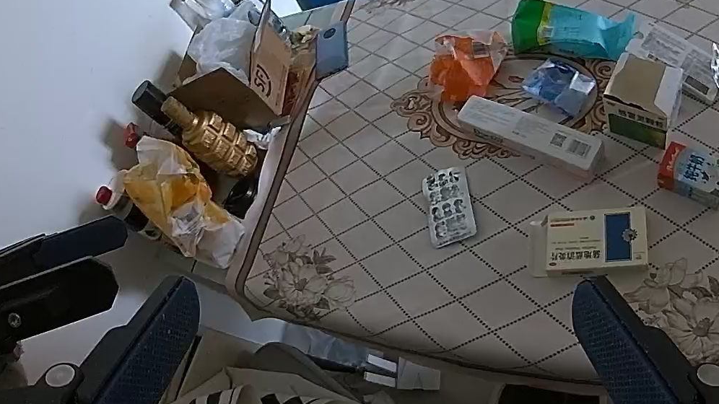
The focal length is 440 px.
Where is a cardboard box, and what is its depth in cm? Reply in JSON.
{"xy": [237, 88], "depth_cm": 36.1}
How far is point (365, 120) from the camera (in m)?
0.374
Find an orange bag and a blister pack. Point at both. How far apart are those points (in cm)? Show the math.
Orange bag: pixel (465, 68), depth ≈ 32.5 cm
Blister pack: pixel (447, 207), depth ≈ 28.9 cm
Difference across the image ≈ 10.1 cm
Depth difference = 32.5 − 28.9 = 3.6 cm
Straight-line distance = √(difference across the image² + depth difference²) = √(10.1² + 3.6²) = 10.7 cm
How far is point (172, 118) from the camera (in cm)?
34.4
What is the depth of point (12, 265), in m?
0.104
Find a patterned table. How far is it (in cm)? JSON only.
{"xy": [360, 261], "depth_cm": 29.9}
